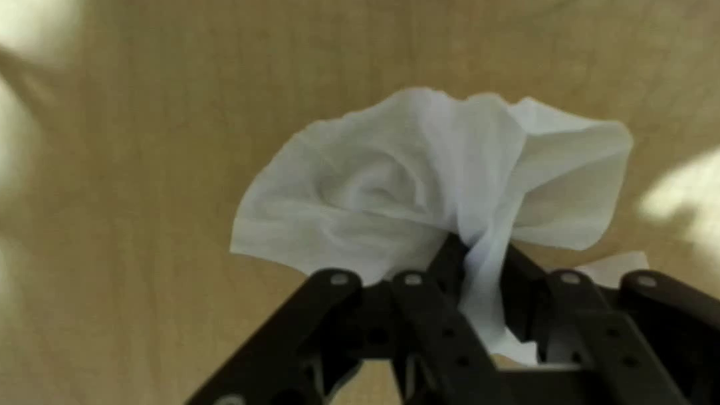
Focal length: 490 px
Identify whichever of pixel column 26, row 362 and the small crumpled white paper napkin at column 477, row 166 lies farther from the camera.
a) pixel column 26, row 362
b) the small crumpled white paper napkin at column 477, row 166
a)
